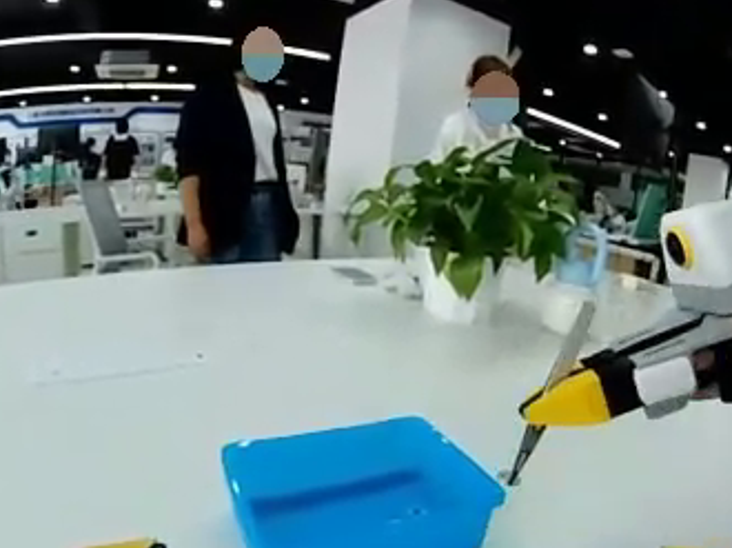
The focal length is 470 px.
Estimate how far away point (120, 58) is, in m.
3.883
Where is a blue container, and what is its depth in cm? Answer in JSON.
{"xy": [347, 511], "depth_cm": 33.4}
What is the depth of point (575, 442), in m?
0.474
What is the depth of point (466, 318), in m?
0.843
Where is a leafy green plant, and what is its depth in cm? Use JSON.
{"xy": [489, 207], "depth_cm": 71.0}
